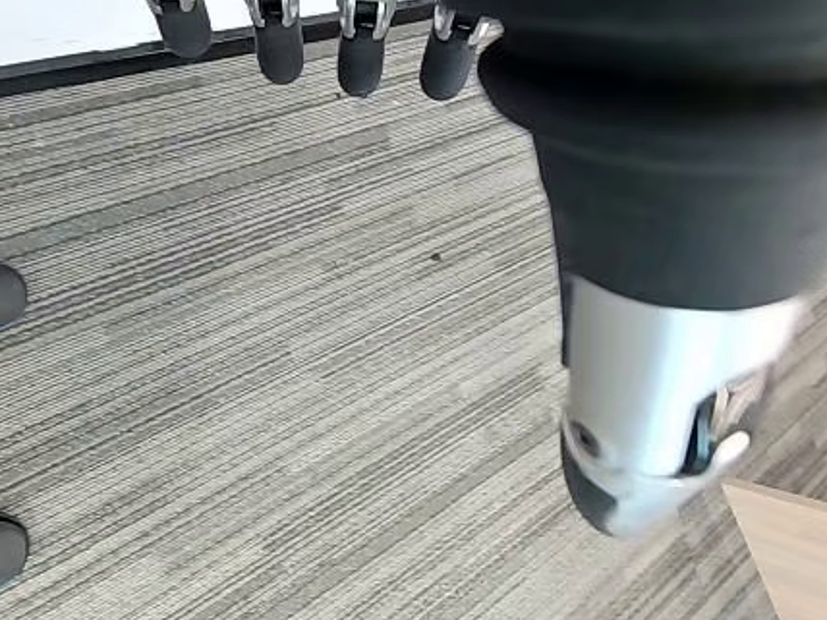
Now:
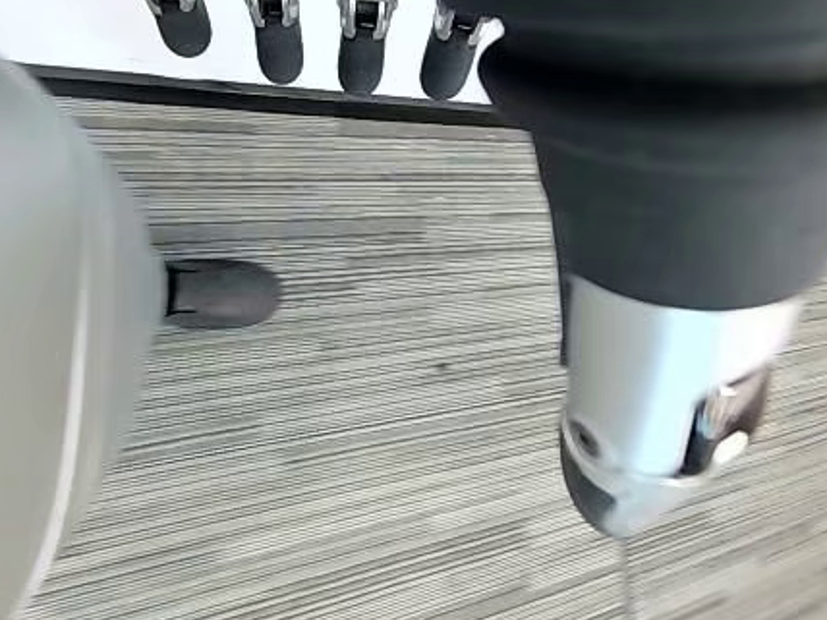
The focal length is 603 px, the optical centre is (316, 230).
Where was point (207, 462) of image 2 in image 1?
[250, 399]
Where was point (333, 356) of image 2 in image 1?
[335, 274]
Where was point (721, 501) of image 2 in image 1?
hidden
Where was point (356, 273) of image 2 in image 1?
[336, 193]
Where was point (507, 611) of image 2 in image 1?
[539, 446]
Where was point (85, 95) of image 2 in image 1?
[28, 89]
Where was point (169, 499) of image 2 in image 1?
[225, 440]
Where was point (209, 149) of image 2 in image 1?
[165, 112]
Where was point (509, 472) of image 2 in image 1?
[513, 331]
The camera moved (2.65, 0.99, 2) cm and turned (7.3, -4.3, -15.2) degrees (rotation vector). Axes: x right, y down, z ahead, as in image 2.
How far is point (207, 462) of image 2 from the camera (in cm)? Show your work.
In image 1: (250, 399)
Lens distortion: small
Corrected for the turn = (250, 399) rotated by (-7.3, 4.3, 15.2) degrees = (239, 464)
Shift in x = 239 - 207 = 32 px
Pixels from centre = 239 - 316 = -77 px
Depth = (focal length · move right - pixels from centre · move ahead) / shift = (603 · 2.65 - (-77) · 2) / 32 = (1597.95 - (-154)) / 32 = 1751.95 / 32 = 54.7 cm
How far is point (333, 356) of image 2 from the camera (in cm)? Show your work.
In image 1: (335, 274)
Lens distortion: small
Corrected for the turn = (335, 274) rotated by (-7.3, 4.3, 15.2) degrees = (358, 362)
Shift in x = 358 - 333 = 25 px
Pixels from centre = 358 - 316 = 42 px
Depth = (focal length · move right - pixels from centre · move ahead) / shift = (603 · 2.65 - 42 · 2) / 25 = (1597.95 - 84) / 25 = 1513.95 / 25 = 60.6 cm
